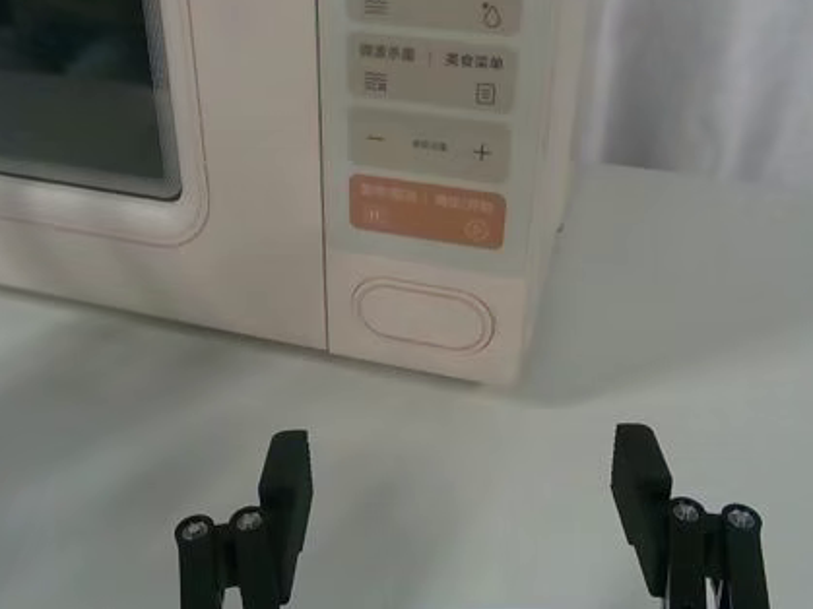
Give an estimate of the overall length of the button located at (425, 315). Around 5.7 centimeters
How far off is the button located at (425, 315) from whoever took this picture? Around 30.3 centimeters
